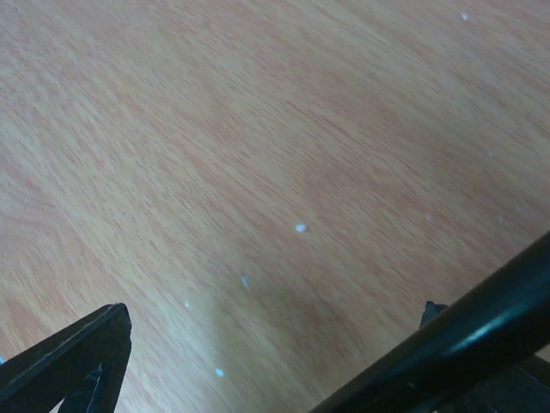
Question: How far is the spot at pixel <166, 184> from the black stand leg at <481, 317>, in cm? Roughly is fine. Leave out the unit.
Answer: 13

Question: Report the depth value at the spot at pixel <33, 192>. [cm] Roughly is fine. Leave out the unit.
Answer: 16

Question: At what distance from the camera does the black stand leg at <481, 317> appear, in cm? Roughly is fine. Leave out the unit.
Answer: 5

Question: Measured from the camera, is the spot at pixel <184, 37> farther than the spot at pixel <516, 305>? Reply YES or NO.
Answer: YES

